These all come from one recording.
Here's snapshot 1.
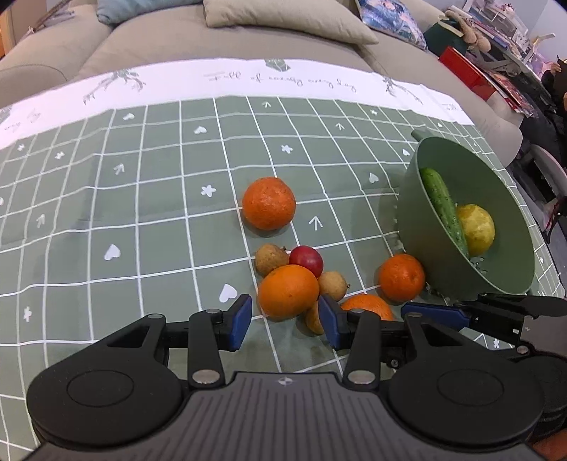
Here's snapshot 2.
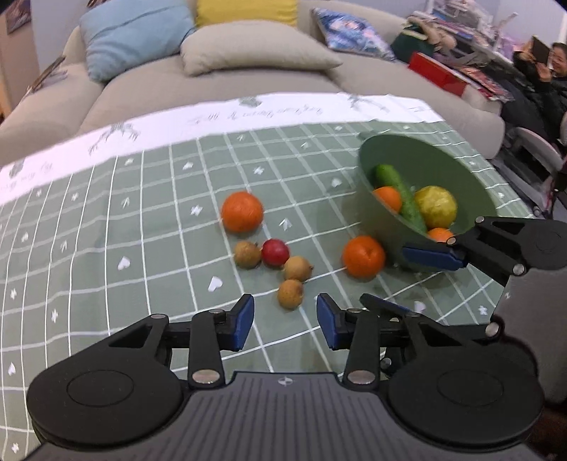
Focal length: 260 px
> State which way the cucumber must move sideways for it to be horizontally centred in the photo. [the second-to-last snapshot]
left
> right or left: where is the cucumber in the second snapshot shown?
right
